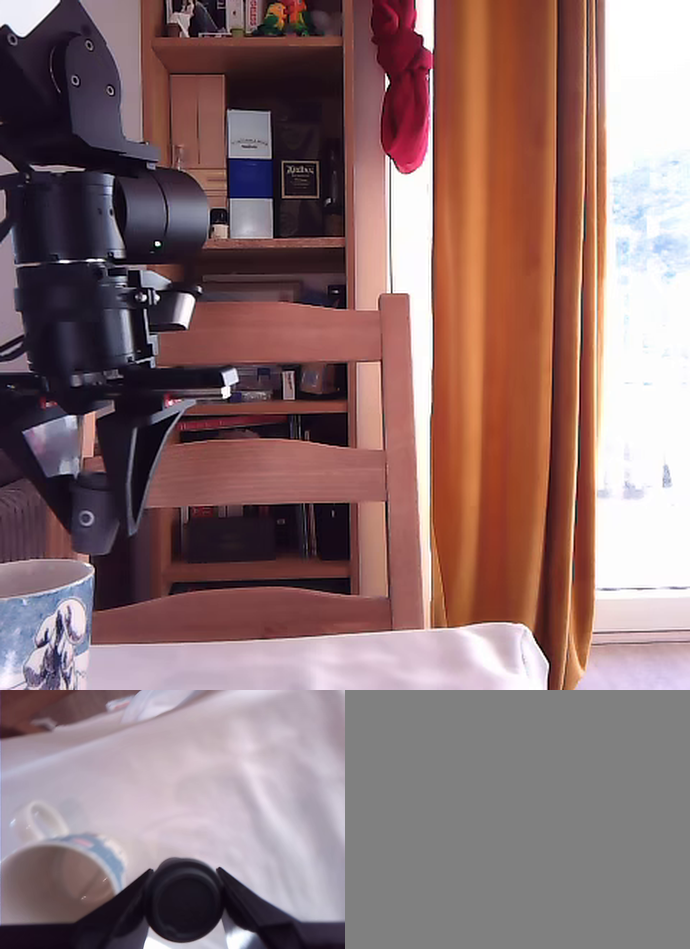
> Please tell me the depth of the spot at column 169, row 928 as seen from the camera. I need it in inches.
4 in
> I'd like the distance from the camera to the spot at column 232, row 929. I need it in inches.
4 in
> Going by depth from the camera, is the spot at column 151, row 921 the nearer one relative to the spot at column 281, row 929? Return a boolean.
False
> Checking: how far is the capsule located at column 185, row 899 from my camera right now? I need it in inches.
4 in
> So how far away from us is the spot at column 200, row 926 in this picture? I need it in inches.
4 in
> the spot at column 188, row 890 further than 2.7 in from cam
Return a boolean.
True
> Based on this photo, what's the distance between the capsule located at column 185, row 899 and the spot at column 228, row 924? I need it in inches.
1 in
